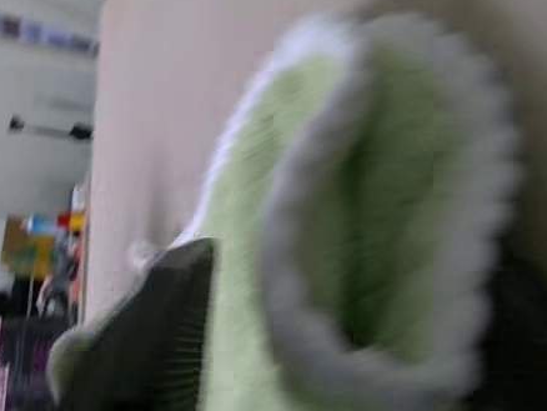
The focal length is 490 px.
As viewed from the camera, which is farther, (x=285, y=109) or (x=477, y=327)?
(x=285, y=109)

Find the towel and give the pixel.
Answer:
(372, 224)

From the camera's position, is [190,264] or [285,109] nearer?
[190,264]

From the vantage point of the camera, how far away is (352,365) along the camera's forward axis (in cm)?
7.3

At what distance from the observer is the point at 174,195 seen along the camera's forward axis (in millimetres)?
313

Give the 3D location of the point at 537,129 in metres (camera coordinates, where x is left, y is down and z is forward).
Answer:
(-0.045, -0.013, 0.085)

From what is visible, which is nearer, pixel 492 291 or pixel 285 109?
pixel 492 291

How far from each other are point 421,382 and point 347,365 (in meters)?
0.011

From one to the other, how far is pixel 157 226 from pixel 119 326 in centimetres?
27.4

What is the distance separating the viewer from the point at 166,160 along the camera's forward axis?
336 mm

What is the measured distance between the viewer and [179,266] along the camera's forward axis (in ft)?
0.261

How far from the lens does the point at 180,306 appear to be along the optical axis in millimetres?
72

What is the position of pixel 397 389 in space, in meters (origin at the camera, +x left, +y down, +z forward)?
(-0.018, 0.026, 0.070)

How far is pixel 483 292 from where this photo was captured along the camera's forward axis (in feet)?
0.237

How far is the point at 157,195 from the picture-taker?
1.140 feet

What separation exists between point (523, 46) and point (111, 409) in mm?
90

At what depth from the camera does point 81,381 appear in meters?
0.065
